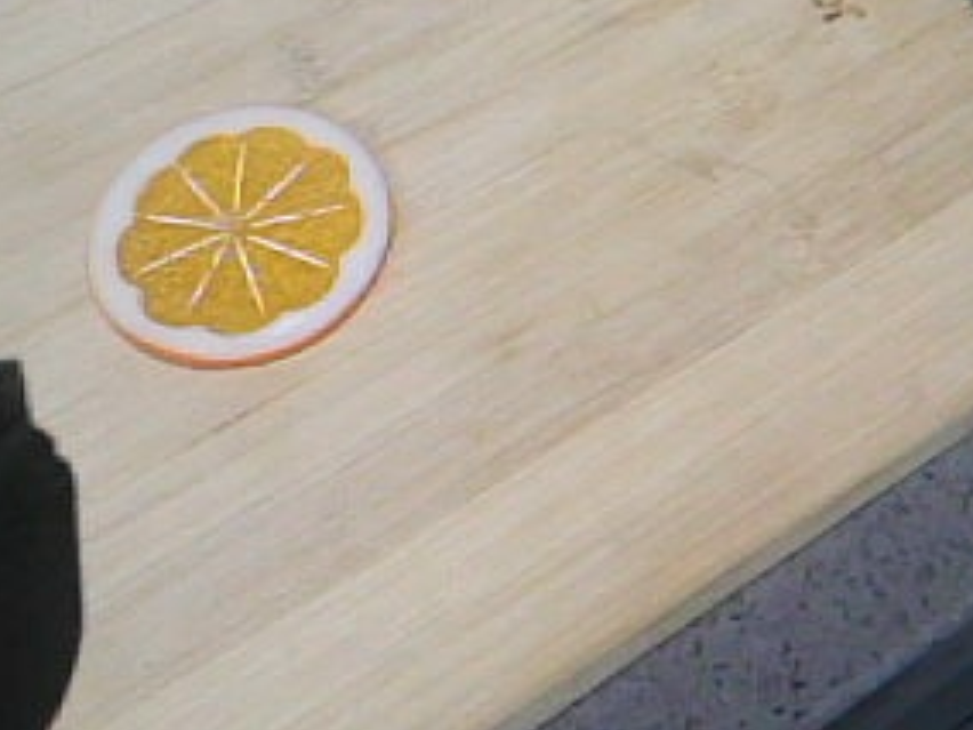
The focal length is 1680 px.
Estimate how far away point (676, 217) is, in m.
0.333
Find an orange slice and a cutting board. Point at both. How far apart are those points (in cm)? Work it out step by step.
Orange slice: pixel (241, 234), depth ≈ 32.5 cm
Cutting board: pixel (748, 217), depth ≈ 33.3 cm
Offset in the image plane ≈ 9.8 cm
Depth offset = 33.3 − 32.5 = 0.8 cm
Distance = √(offset in the image plane² + depth offset²) = √(9.8² + 0.8²) = 9.8 cm
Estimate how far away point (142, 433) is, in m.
0.304
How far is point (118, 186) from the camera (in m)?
0.331
